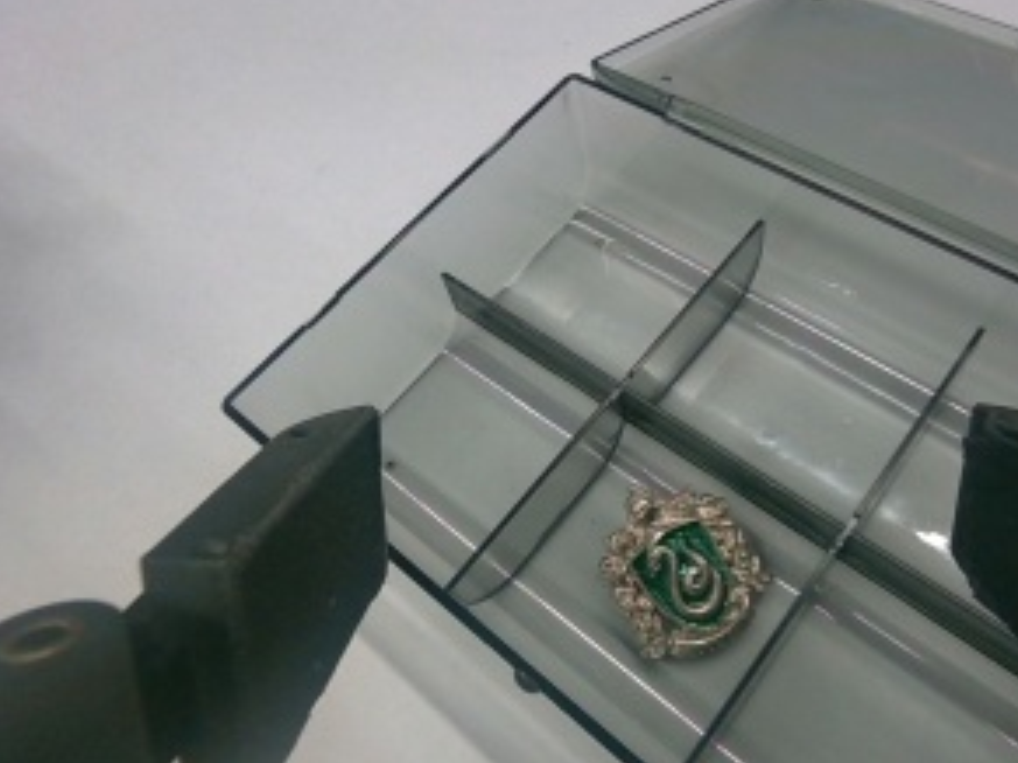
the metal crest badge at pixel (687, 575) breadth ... 31mm
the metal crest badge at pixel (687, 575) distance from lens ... 167mm
